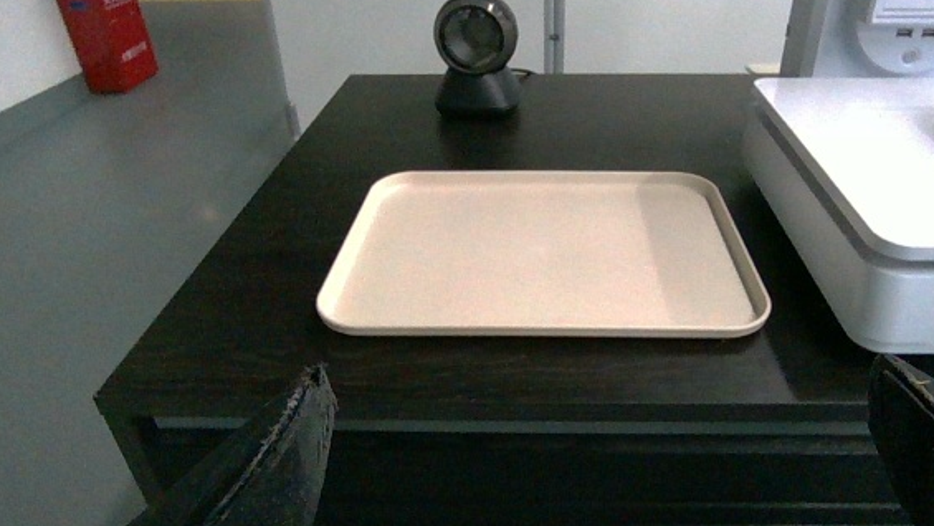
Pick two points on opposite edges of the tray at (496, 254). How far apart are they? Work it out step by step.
Real span ~ 30.2 cm
Edges: (339, 254), (746, 254)
Span in pixels = 746 - 339 = 407 px
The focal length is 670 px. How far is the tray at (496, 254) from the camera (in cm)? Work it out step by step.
Distance from the camera = focal length * real span / span in pixels = 670 * 30.2 / 407 = 49.7 cm
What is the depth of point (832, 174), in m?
0.427
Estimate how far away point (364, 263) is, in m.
0.503
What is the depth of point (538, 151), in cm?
67.8
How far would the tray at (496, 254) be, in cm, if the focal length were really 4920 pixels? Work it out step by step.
Distance from the camera = focal length * real span / span in pixels = 4920 * 30.2 / 407 = 365.1 cm
